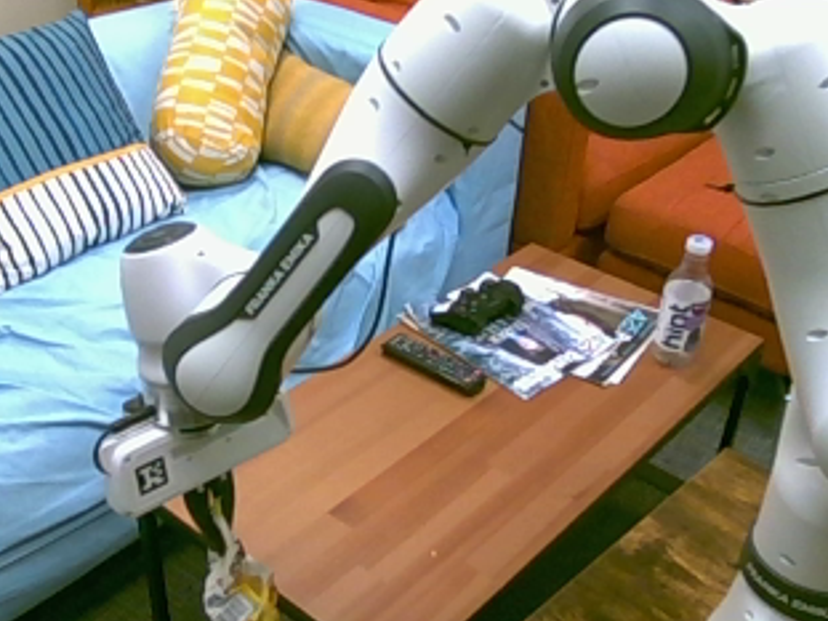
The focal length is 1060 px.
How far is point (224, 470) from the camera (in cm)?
105.4
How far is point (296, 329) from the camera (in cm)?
82.1
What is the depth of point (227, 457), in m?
1.041
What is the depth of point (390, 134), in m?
0.777
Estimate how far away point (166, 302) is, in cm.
92.1
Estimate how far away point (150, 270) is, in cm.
91.2
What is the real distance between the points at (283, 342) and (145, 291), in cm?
16.4
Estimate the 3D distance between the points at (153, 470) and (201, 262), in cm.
20.8
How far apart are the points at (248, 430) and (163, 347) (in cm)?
14.9
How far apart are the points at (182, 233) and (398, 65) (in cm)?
25.5
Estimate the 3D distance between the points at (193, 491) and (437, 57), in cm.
49.5
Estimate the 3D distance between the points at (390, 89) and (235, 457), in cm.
42.6
